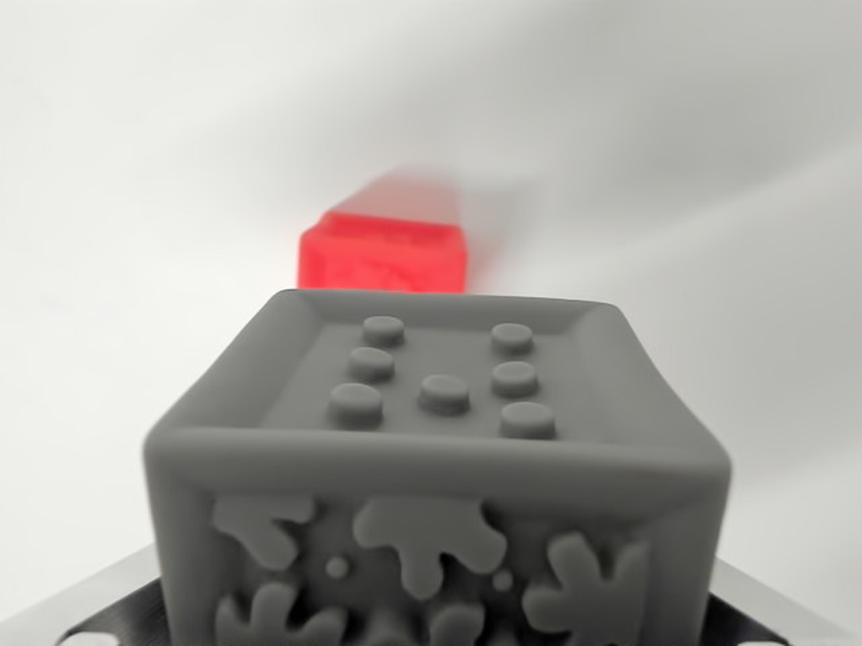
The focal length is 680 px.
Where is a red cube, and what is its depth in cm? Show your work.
Position in the image: (348, 252)
Edges: (300, 248), (466, 255)
Apparent size = sqrt((466 - 300)^2 + (255 - 248)^2) = 166 px
Actual size ≈ 5.3 cm
Distance = focal length * actual size / apparent size = 680 * 5.3 / 166 = 21.7 cm
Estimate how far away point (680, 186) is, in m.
0.264
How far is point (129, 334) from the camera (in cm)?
28.3
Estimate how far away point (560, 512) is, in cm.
7.0
